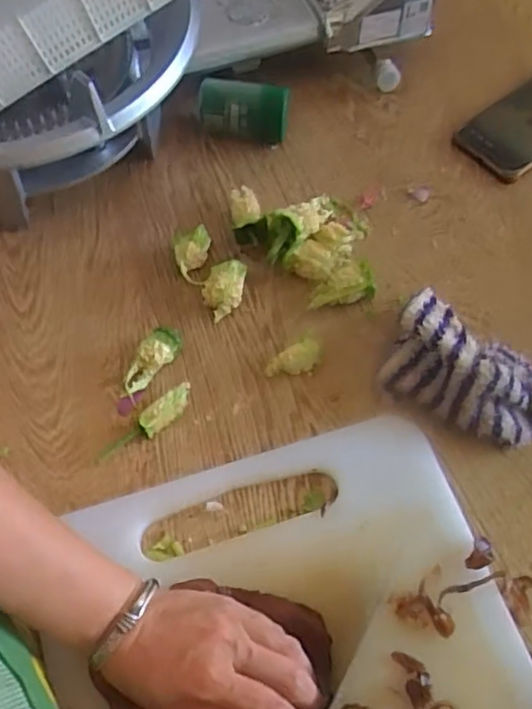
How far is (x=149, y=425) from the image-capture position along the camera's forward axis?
1.601ft

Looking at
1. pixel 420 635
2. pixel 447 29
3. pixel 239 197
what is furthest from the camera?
pixel 447 29

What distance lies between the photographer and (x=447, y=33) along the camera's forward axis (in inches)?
30.38

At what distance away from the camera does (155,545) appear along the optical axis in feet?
1.488

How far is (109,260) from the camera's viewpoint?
1.899 feet

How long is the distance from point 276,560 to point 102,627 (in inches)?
5.04

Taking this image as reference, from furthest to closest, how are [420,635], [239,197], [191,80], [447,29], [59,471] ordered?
[447,29] → [191,80] → [239,197] → [59,471] → [420,635]

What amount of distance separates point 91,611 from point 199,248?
1.024 ft

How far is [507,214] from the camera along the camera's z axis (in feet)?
2.032

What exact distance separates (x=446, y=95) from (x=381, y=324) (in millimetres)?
298

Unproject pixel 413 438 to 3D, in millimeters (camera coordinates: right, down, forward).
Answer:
(108, 62, 479)

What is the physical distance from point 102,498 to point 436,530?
23.8 cm

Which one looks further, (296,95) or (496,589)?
(296,95)

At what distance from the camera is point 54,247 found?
1.939ft

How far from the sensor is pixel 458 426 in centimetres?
49.5

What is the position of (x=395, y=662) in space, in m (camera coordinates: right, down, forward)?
(0.082, 0.197, 0.409)

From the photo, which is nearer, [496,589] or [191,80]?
[496,589]

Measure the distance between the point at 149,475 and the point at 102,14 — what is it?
1.116 ft

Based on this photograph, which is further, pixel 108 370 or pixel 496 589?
pixel 108 370

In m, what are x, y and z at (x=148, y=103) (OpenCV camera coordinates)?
(-0.089, -0.190, 0.515)

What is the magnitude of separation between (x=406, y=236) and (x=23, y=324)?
0.340 m

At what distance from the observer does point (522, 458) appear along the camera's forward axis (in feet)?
1.611

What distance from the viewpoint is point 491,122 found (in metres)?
0.658
